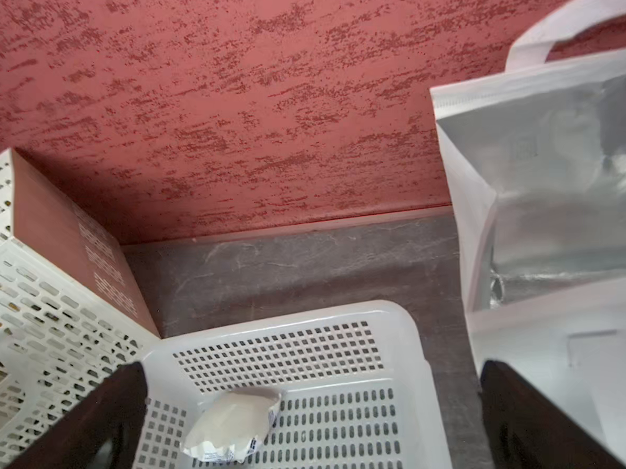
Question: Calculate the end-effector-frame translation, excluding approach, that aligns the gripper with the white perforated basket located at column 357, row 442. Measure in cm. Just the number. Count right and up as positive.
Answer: (5.3, -32.3)

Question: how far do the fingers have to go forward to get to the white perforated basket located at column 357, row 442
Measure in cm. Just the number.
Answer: 16.7

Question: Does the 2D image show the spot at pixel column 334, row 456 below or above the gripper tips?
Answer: below

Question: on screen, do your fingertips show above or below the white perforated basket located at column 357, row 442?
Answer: above

